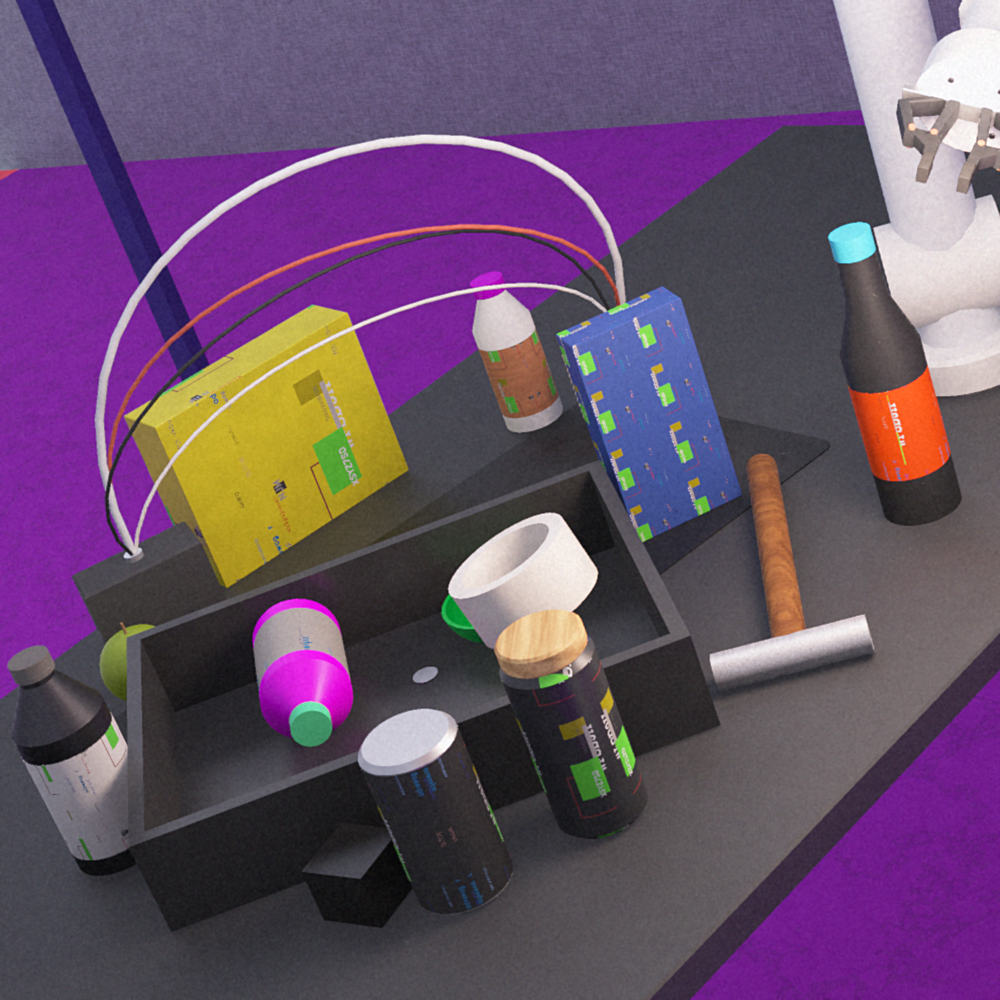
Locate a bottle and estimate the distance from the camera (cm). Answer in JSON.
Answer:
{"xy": [891, 390], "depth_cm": 155.3}

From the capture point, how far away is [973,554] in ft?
5.07

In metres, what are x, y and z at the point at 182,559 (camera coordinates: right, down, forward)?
(-0.264, 0.049, 1.781)

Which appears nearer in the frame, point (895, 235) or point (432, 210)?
point (895, 235)

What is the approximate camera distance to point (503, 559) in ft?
5.29

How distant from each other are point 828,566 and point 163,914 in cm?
54.6

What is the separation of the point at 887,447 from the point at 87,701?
608 millimetres

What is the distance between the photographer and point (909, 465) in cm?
158.1

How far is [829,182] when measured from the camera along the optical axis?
7.423ft

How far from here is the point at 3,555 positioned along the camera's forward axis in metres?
3.93

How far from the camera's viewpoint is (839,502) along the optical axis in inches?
65.86

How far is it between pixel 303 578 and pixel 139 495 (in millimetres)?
2340

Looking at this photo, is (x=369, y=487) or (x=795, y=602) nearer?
(x=795, y=602)

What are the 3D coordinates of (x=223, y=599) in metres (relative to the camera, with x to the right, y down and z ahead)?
(-0.233, 0.084, 1.806)

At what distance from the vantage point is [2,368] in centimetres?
485.3

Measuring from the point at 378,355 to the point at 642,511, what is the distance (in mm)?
2523

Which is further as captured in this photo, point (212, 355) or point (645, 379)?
point (212, 355)

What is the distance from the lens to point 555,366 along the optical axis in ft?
6.81
